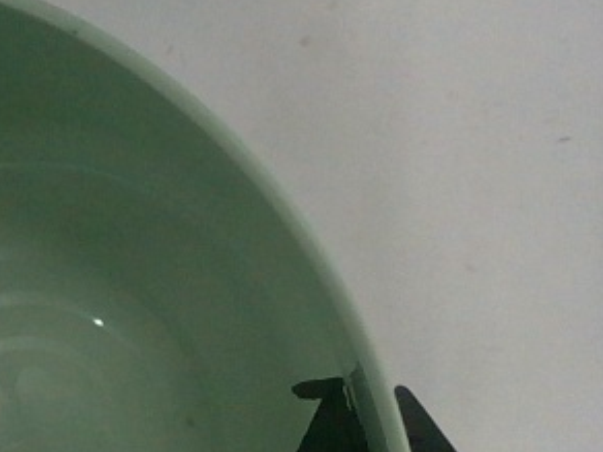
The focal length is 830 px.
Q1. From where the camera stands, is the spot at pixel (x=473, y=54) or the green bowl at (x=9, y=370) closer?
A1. green bowl at (x=9, y=370)

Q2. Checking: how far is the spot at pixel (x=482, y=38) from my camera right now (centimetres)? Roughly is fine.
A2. 19

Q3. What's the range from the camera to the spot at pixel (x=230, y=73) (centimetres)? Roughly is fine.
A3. 18

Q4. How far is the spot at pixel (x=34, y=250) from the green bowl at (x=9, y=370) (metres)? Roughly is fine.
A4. 0.02

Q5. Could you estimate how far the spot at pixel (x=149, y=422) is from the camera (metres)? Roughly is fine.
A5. 0.12

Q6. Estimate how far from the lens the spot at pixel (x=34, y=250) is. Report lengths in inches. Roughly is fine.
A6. 5

